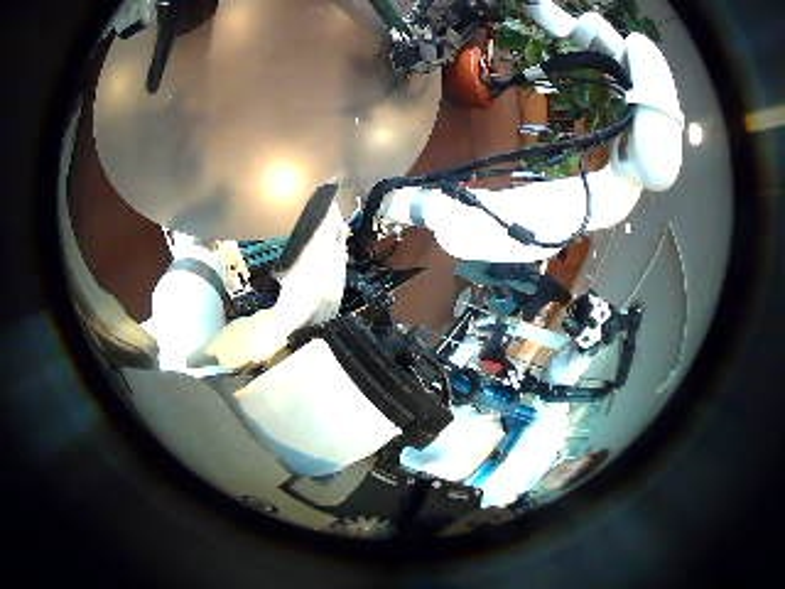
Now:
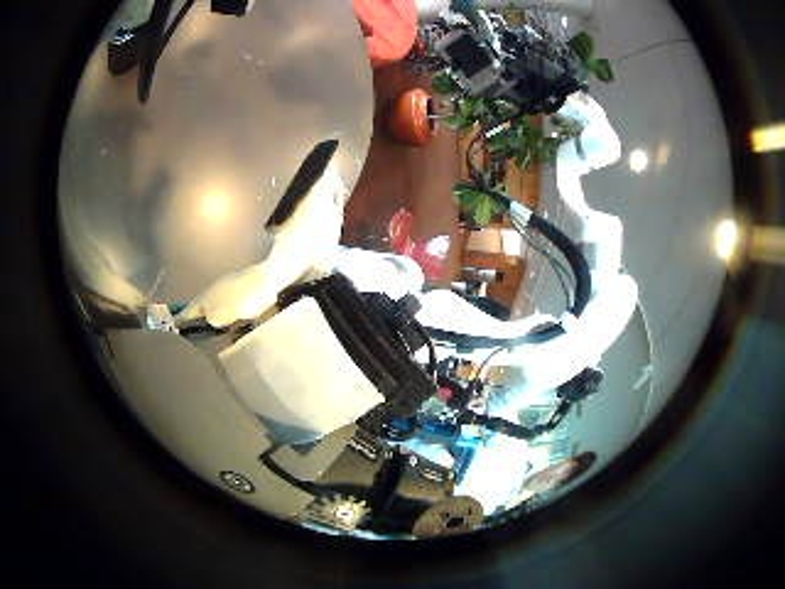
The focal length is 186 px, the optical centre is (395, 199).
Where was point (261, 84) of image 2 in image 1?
[333, 34]
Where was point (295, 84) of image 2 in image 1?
[365, 34]
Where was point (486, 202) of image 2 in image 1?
[556, 167]
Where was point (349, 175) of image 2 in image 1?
[424, 121]
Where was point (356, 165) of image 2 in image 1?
[430, 112]
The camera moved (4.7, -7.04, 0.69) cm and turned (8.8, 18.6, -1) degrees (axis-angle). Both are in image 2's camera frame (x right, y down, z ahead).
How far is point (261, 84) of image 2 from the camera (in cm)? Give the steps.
Same point in image 1: (333, 34)
Lens distortion: too large to triangulate
Depth by eye ~ 26.6 cm
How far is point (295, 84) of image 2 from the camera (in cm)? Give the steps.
Same point in image 1: (365, 34)
Lens distortion: too large to triangulate
Depth by eye ~ 33.3 cm
